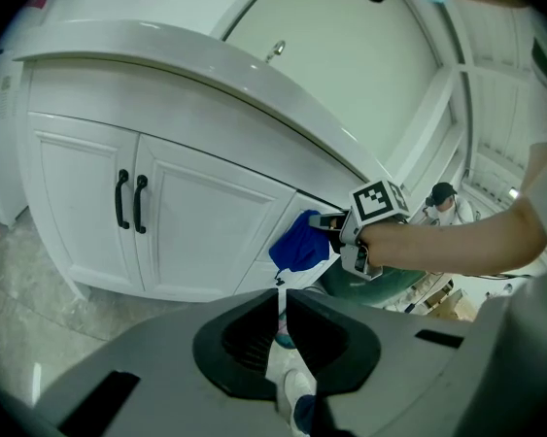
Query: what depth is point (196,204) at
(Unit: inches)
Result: 9.6in.
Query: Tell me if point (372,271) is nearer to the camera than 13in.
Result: Yes.
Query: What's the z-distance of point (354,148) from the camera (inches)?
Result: 8.2in.
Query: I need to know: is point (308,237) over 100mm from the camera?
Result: Yes.
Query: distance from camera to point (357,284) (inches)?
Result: 31.1in.
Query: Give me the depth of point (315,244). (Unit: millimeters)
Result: 314mm.
